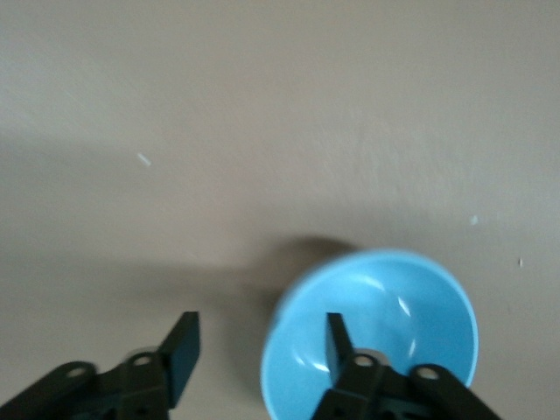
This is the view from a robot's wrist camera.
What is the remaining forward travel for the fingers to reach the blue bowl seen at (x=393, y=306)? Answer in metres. 0.064 m
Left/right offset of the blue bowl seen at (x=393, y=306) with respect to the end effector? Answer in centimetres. right: 8.5 cm
